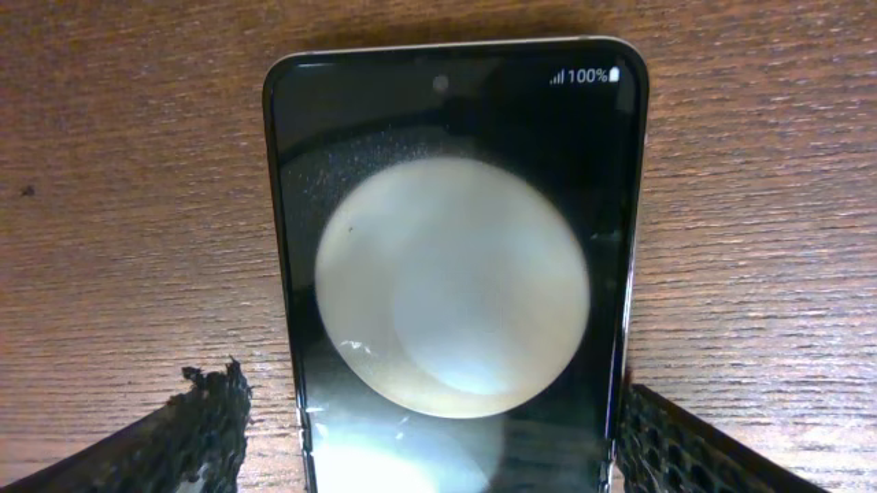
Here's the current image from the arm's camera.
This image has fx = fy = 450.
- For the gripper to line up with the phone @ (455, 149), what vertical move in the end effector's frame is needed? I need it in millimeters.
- Estimate: 52 mm up.
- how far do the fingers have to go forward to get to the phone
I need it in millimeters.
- Close to 13 mm.
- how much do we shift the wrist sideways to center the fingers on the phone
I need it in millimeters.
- 4 mm to the right or so.
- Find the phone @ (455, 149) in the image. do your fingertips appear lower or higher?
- The fingertips are lower in the image.
